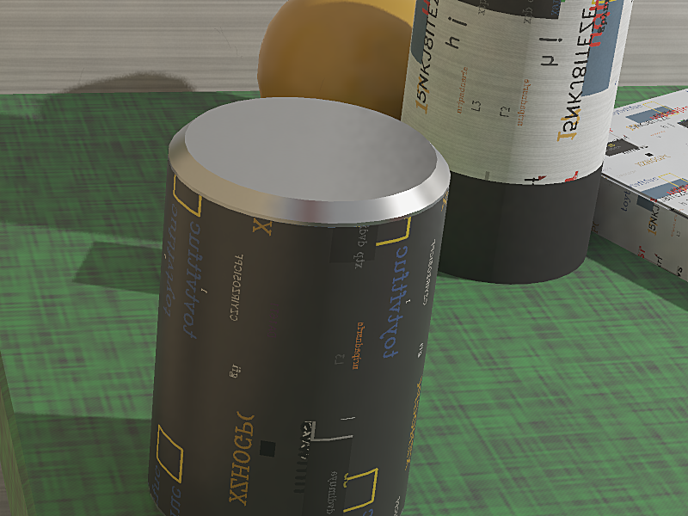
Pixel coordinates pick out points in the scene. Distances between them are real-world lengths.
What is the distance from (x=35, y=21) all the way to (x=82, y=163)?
0.081m

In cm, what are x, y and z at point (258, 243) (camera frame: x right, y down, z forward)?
(-2.1, -0.3, 44.3)

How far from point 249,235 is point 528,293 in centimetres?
22.4

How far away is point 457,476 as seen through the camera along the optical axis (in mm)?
538

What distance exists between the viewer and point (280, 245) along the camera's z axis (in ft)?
1.449

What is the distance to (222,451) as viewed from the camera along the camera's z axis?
0.473 m

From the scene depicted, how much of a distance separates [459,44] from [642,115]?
153 millimetres

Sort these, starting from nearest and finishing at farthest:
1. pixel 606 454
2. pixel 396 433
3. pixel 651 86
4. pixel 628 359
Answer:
pixel 396 433 → pixel 606 454 → pixel 628 359 → pixel 651 86

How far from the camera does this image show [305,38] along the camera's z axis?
0.691 meters

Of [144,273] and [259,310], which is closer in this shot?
[259,310]

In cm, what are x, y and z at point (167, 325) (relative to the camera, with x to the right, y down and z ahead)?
(-4.7, 1.8, 47.6)

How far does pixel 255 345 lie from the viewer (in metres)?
0.456

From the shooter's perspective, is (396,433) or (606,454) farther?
(606,454)

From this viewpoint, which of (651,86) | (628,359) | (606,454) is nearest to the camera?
(606,454)

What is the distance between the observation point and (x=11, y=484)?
540 mm

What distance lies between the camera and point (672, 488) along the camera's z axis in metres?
0.544

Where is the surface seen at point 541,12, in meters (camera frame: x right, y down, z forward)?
(0.066, -0.082, 0.604)

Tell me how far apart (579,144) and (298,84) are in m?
0.118

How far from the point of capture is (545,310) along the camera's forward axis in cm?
63.7

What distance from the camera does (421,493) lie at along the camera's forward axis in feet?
1.732

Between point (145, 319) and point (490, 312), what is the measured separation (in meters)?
0.121

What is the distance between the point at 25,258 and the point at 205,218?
199 millimetres

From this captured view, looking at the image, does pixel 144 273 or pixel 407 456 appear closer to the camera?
pixel 407 456
